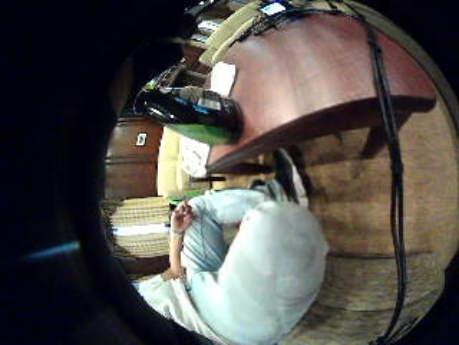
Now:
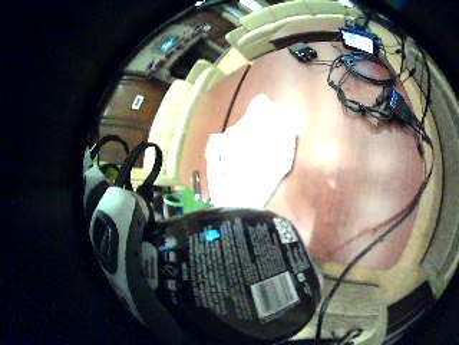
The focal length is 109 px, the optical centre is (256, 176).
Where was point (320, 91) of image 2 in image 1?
[249, 41]
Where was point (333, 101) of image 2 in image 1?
[256, 38]
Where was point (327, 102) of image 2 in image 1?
[252, 41]
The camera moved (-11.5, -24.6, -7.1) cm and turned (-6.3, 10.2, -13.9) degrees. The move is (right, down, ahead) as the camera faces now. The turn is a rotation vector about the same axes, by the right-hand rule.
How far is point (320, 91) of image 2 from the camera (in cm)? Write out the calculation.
Same point in image 1: (249, 41)
Lens distortion: too large to triangulate
Depth ≈ 21.5 cm
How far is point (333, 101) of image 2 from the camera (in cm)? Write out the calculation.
Same point in image 1: (256, 38)
Lens distortion: too large to triangulate
Depth ≈ 19.6 cm
